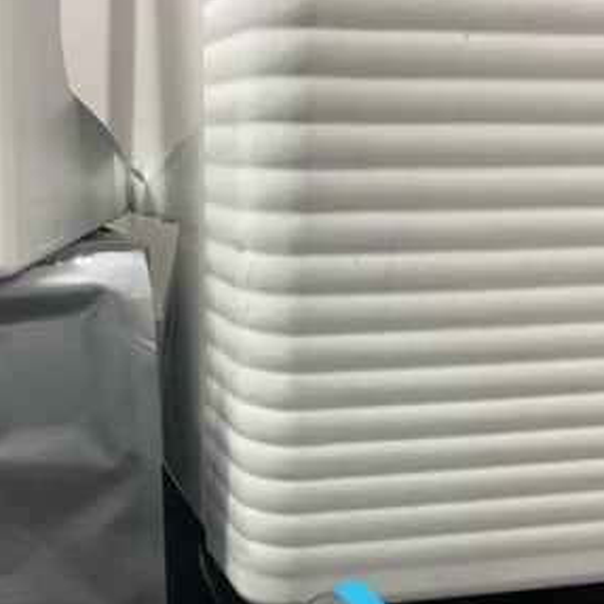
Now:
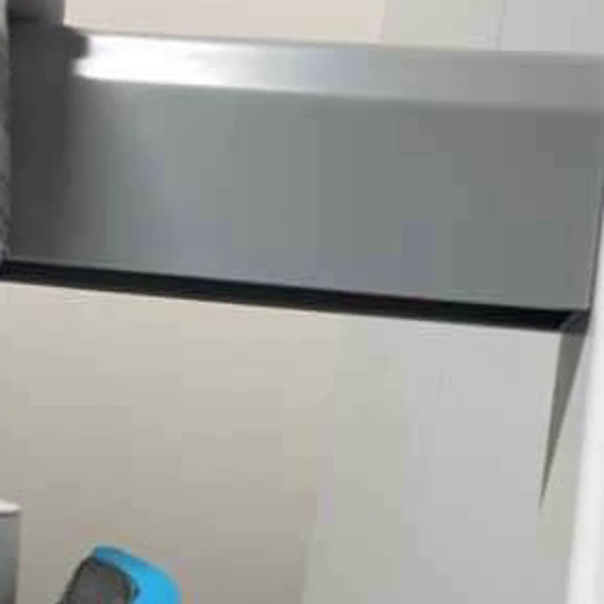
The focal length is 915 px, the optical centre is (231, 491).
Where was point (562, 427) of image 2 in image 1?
out of view
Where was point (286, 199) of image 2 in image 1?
out of view
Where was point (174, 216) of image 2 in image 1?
out of view
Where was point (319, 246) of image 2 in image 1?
out of view
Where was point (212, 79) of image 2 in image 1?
out of view
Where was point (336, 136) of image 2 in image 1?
out of view
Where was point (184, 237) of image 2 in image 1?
out of view
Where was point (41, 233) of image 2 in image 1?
out of view
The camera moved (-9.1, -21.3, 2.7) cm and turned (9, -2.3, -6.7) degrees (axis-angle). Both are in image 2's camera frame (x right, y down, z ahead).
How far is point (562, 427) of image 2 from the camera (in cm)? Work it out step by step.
In image 1: out of view, so can't triangulate
Estimated depth ≈ 18.0 cm
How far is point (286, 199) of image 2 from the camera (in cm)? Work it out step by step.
In image 1: out of view, so can't triangulate
Estimated depth ≈ 17.9 cm
